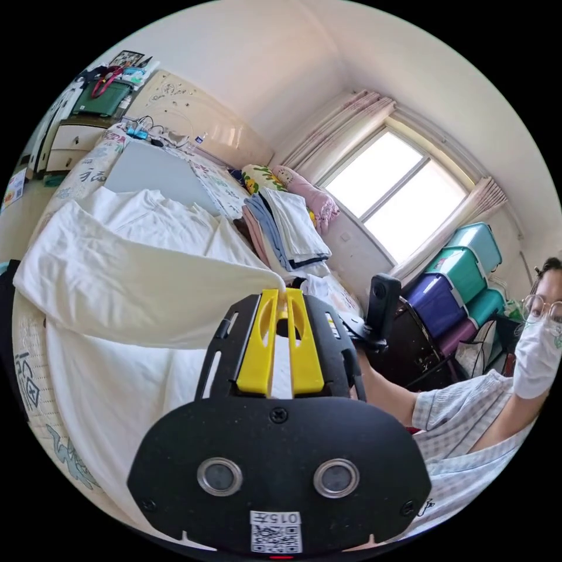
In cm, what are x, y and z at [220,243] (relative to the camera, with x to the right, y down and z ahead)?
(-16.2, -10.9, 39.8)

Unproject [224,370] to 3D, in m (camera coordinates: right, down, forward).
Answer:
(-0.026, 0.037, 0.064)

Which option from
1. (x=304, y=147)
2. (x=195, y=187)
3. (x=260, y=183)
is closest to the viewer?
(x=195, y=187)

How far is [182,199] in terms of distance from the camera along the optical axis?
429mm

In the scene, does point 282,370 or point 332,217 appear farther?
point 332,217

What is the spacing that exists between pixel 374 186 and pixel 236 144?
66.00 inches

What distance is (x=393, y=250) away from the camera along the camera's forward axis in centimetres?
149.4

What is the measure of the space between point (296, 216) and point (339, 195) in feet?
5.131

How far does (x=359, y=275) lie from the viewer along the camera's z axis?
5.022 ft

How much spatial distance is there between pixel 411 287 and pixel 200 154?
2.248 m

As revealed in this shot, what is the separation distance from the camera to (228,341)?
0.078m

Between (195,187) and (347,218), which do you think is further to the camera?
(347,218)

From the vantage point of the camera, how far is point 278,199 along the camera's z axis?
56.8 centimetres

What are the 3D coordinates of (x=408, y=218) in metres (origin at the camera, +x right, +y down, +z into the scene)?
(1.358, -0.728, 1.375)

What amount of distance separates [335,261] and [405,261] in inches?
27.16

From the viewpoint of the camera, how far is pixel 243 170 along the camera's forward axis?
1.339 m

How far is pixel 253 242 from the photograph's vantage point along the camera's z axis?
54.7 cm

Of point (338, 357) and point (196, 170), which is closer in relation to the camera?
point (338, 357)

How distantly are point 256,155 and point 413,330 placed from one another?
2.450 metres

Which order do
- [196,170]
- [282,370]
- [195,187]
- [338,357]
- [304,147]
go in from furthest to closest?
[304,147] → [196,170] → [195,187] → [282,370] → [338,357]

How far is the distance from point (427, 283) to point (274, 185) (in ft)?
4.793

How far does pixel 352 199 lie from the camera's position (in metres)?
1.677

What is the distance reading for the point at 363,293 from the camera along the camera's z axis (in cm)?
150.9
